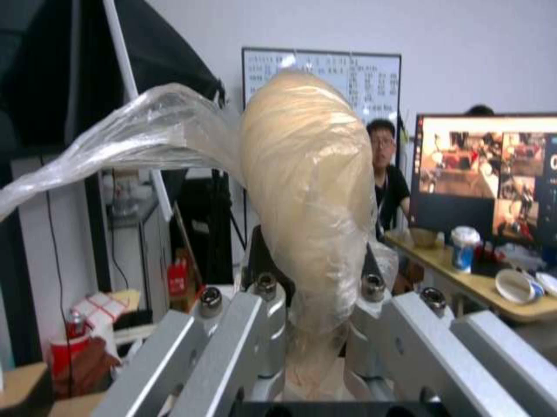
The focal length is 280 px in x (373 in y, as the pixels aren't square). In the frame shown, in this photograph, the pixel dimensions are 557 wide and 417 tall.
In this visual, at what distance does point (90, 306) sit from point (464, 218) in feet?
5.32

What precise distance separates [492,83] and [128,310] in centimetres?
369.9

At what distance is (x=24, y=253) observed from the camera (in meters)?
0.69

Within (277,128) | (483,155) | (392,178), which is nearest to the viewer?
(277,128)

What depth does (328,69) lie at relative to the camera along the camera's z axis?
2.54 m

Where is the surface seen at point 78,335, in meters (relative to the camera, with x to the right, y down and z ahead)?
(-0.685, 0.324, 0.942)

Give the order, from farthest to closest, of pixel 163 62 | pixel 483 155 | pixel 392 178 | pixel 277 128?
pixel 392 178, pixel 483 155, pixel 163 62, pixel 277 128

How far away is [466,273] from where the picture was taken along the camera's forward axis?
124.2 cm

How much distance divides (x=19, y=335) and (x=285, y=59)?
7.305 feet

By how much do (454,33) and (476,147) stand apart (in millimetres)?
2147

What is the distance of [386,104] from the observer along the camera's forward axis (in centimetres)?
272.9

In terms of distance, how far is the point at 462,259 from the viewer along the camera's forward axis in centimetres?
125.1

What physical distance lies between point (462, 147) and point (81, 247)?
1.59m

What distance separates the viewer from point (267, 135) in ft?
0.35

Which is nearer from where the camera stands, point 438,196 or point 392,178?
point 438,196

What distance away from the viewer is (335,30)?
254.5cm

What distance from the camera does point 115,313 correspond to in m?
1.09

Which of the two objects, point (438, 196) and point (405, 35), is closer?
point (438, 196)

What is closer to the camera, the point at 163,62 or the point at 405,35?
the point at 163,62

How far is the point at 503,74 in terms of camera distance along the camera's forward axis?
9.765ft

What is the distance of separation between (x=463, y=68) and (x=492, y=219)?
222.3cm

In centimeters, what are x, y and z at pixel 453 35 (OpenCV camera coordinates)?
(176.8, -132.0, 278.8)

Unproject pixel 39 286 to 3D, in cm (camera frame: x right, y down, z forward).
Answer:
(-67.5, 16.6, 77.8)
